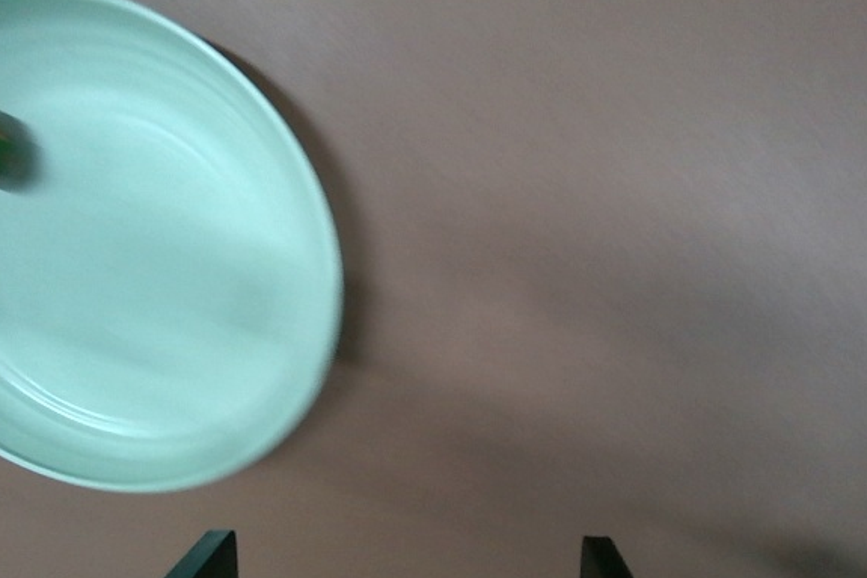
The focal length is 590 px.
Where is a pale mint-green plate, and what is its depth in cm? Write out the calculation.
Location: (151, 295)
Opposite edges: (150, 11), (150, 491)
Size in pixels = 491 - 11 = 480 px
True size ~ 19.2 cm
Distance = focal length * true size / size in pixels = 590 * 19.2 / 480 = 23.6 cm
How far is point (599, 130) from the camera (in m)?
0.231
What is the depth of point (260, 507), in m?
0.291
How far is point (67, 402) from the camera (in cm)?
26.6
